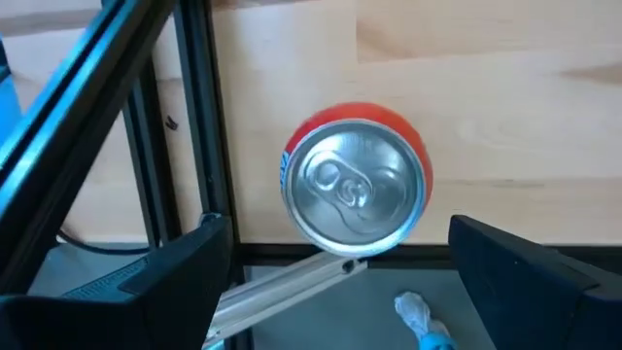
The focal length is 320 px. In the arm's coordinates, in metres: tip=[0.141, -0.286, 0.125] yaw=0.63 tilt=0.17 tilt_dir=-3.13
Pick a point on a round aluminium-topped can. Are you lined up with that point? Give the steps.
Round aluminium-topped can: at (357, 166)
Spot straight below the gripper: (344, 215)
Gap right in the picture: about 0.004 m
Gap up in the picture: about 0.019 m
Picture right, in the arm's axes = (cos(yaw), sin(yaw)) = (cos(0.63), sin(0.63)) = (0.808, 0.589)
Picture up, in the arm's axes = (-sin(yaw), cos(yaw)) = (-0.589, 0.808)
Move = gap right * picture right + gap up * picture up = 0.004 * (0.808, 0.589) + 0.019 * (-0.589, 0.808) = (-0.008, 0.018) m
New position = tip + move = (0.141, -0.286) + (-0.008, 0.018) = (0.133, -0.268) m
Distance to move = sqrt((-0.008)^2 + 0.018^2) = 0.01970 m
Lined up (within 0.02 m)? 0.01970 < 0.02, so yes
